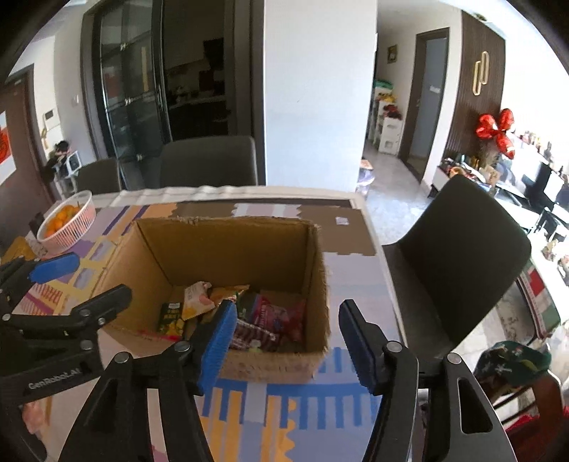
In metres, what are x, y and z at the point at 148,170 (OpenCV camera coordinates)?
(-1.201, -0.641, 1.531)

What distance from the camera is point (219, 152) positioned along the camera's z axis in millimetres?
661

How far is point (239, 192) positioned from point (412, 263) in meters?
0.60

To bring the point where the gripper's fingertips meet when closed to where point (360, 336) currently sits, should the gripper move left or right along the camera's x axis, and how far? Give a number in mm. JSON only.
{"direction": "right", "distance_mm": 30}

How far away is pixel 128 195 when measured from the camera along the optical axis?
59.6 centimetres

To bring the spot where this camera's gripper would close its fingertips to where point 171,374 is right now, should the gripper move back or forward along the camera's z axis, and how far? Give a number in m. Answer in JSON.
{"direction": "back", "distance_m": 0.071}

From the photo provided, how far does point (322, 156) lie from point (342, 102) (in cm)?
36.8

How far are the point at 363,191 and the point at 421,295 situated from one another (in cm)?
140.9

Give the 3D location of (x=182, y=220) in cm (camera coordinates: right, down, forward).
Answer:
(-12.6, -2.9, 24.0)

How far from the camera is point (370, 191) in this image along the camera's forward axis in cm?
211.4

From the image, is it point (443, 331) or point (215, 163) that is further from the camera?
point (215, 163)

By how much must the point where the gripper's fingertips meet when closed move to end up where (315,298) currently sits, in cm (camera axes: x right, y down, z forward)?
(2.7, 1.6, 8.1)

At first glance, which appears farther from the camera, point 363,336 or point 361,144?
point 361,144

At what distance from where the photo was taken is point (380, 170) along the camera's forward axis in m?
2.55

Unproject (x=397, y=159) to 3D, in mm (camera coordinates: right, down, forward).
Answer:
(1711, -1324, 2924)

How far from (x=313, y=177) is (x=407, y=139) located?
246.0 cm

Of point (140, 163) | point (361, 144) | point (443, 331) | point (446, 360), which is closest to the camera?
point (446, 360)

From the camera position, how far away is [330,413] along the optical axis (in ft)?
0.70

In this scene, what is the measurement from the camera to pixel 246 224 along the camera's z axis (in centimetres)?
24.2

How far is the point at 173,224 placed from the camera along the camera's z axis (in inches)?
9.58

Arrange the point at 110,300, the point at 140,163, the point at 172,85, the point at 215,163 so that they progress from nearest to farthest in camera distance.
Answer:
the point at 110,300
the point at 215,163
the point at 140,163
the point at 172,85

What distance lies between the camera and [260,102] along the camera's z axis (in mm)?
1050

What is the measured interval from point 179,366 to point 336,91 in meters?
1.31

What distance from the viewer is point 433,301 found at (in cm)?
55.3

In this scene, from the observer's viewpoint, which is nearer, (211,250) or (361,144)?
(211,250)

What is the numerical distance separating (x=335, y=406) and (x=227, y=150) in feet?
2.39

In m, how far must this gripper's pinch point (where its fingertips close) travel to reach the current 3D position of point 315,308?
0.09
